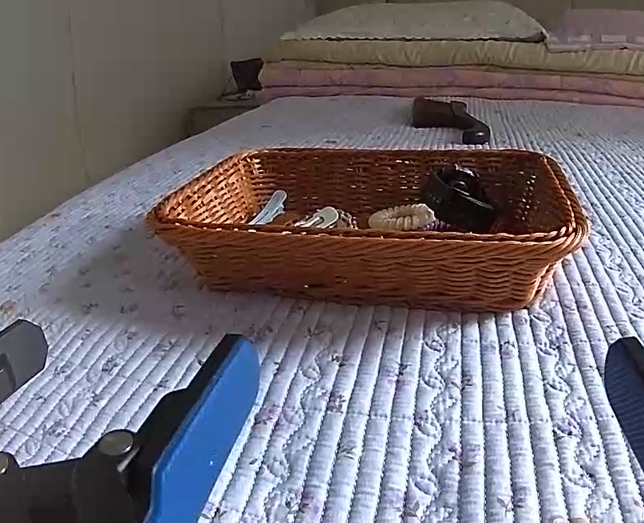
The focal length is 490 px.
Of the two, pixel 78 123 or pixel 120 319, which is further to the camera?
pixel 78 123

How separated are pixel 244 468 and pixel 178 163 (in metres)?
0.559

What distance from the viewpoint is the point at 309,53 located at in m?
1.218

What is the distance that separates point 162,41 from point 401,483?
1841mm

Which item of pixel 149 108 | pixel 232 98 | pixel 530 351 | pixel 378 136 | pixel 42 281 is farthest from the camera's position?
pixel 232 98

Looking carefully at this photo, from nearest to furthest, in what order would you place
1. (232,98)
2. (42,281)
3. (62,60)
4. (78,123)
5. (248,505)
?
(248,505) < (42,281) < (62,60) < (78,123) < (232,98)

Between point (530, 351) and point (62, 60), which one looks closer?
point (530, 351)

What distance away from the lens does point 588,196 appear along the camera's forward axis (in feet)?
1.503

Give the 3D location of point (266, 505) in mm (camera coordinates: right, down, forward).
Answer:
(-28, 105, 194)

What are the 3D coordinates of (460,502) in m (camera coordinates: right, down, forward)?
(0.051, 0.101, 0.179)

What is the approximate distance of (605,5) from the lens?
1.343 metres

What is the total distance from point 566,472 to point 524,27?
1.208 m

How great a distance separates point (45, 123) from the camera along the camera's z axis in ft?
4.024

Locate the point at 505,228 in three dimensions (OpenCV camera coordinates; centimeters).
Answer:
(15.4, -2.7, 39.3)

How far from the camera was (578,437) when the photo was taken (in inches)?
7.65

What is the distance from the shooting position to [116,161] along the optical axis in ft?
5.070

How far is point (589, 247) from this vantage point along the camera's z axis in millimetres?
357

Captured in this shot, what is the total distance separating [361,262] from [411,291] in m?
0.040

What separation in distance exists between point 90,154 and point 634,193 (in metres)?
1.486

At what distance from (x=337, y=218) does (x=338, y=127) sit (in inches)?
20.54

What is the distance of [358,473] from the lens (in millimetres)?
202

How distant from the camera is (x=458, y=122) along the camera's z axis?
799mm

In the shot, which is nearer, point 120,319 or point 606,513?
point 606,513
